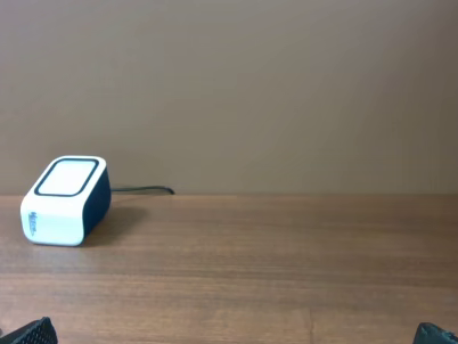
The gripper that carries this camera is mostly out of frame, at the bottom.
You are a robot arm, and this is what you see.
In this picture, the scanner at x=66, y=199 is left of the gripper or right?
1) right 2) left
2
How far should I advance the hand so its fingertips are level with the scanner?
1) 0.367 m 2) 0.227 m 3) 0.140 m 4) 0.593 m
1
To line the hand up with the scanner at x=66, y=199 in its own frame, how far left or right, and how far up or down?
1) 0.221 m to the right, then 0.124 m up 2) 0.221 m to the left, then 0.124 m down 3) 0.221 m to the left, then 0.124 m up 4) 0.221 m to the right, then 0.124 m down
2
